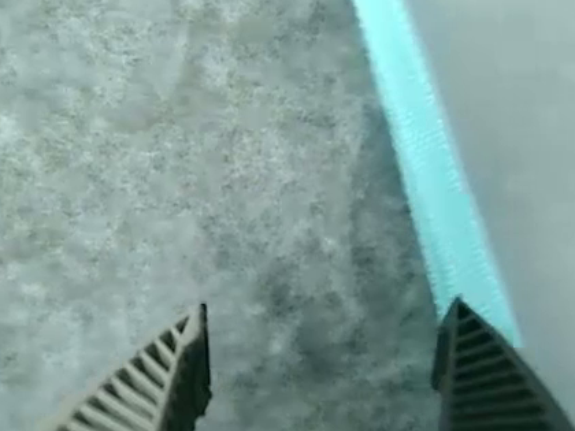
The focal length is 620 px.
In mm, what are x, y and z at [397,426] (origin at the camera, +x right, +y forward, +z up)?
(26, 143, -49)

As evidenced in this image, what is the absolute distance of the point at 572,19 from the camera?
167 millimetres

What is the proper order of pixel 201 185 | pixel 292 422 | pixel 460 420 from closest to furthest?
pixel 460 420, pixel 292 422, pixel 201 185

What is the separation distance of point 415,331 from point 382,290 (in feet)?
0.041

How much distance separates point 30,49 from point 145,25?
35 mm

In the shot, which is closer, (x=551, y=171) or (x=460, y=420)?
(x=460, y=420)

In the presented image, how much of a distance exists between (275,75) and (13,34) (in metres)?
0.081

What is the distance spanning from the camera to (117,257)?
6.32 inches

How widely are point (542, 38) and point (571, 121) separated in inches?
0.95

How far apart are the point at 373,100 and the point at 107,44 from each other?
0.079 meters

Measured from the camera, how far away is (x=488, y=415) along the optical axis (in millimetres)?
91

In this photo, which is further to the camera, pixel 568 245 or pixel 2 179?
pixel 2 179

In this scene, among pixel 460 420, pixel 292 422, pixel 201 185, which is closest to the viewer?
pixel 460 420

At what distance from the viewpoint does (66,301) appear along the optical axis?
15.8 cm

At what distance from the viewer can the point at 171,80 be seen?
176mm

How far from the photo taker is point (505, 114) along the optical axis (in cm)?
16.0

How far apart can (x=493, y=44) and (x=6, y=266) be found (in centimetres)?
14.1

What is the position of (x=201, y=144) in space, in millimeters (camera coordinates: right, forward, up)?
(-23, 169, 19)

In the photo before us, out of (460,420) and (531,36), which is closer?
(460,420)

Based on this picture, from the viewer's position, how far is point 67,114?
17.5cm

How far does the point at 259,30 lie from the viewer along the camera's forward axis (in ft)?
0.587

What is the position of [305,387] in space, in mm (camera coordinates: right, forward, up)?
(4, 147, -41)

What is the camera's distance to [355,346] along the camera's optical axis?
5.87 inches
